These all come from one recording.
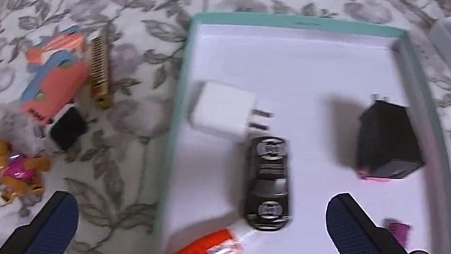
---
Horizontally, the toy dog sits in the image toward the left.
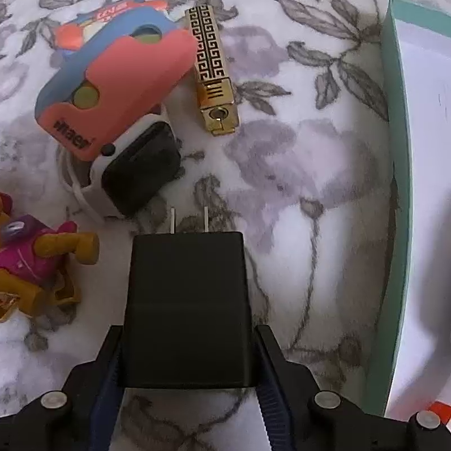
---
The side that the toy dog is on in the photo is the left.
